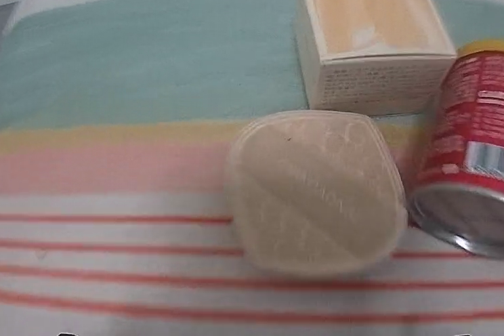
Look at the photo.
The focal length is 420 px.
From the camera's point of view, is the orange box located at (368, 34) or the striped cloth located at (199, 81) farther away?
striped cloth
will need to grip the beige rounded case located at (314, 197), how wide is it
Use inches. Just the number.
2.6
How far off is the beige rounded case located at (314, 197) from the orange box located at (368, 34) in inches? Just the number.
2.5
